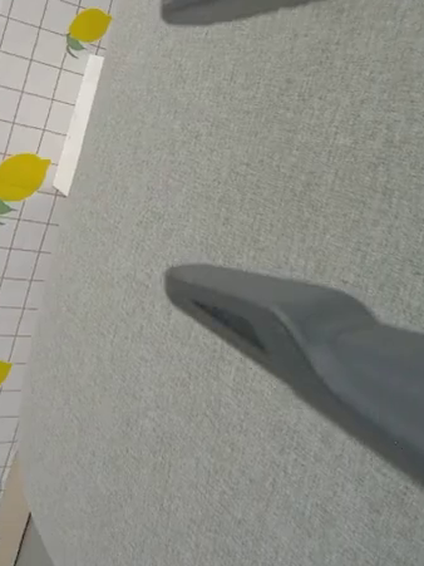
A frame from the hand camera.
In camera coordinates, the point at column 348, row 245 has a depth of 0.246 m.
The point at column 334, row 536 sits 0.253 m from the camera.
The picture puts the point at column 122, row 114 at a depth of 0.387 m.
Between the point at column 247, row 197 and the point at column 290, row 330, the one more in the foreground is the point at column 290, row 330.
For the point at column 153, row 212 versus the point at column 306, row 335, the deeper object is the point at column 153, row 212.
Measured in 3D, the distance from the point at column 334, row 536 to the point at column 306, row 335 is 0.188 m.
